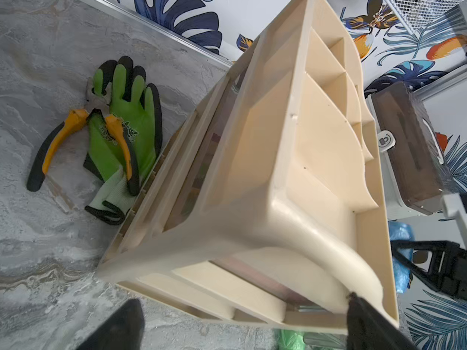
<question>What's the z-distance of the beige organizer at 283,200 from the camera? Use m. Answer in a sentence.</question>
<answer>Relative to the camera, the beige organizer at 283,200 sits at a depth of 0.09 m.</answer>
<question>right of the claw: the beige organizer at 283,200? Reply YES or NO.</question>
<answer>YES</answer>
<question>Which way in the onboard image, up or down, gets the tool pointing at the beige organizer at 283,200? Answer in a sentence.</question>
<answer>From the wrist cam's viewpoint, getting the tool on the beige organizer at 283,200 means going up.</answer>
